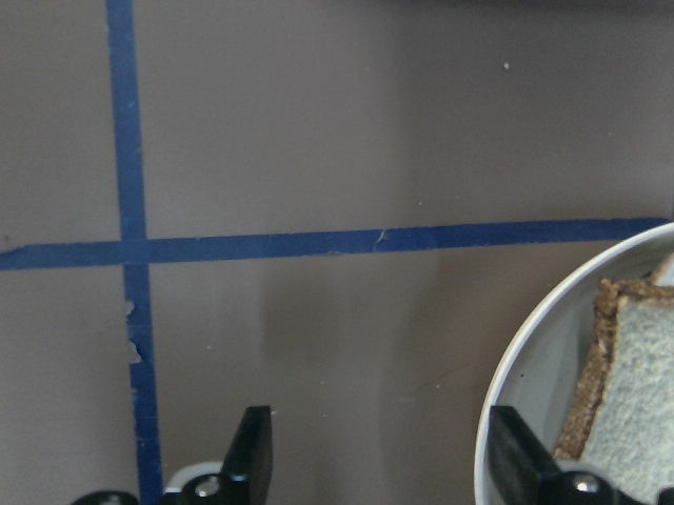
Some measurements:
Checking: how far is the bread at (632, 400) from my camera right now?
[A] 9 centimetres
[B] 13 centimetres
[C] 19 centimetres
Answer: [C] 19 centimetres
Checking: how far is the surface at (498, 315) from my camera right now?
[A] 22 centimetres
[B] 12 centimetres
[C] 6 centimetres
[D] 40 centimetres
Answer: [A] 22 centimetres
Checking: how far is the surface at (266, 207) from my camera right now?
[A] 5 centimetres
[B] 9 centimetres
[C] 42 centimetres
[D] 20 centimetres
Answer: [D] 20 centimetres
